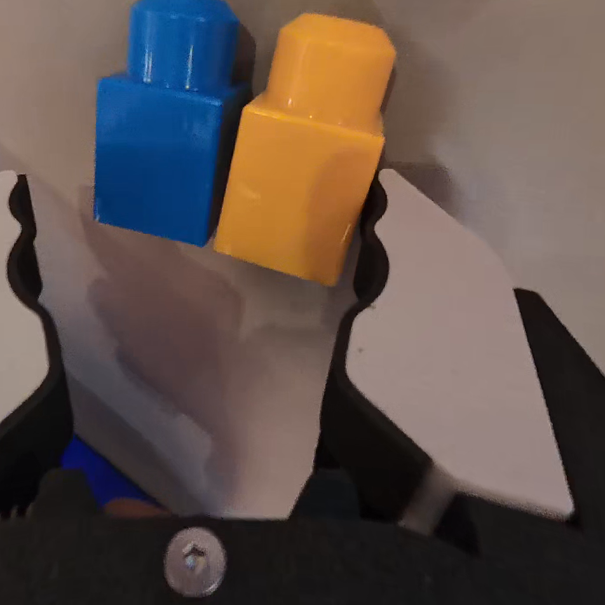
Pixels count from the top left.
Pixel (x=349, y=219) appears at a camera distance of 0.12 meters.
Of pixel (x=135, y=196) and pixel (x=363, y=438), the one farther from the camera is pixel (x=135, y=196).
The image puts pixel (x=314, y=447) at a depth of 0.20 meters.
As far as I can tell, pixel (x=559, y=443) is 0.07 meters from the camera.
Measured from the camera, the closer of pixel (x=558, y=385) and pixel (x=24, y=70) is pixel (x=558, y=385).
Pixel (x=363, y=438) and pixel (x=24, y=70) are 0.14 meters apart.
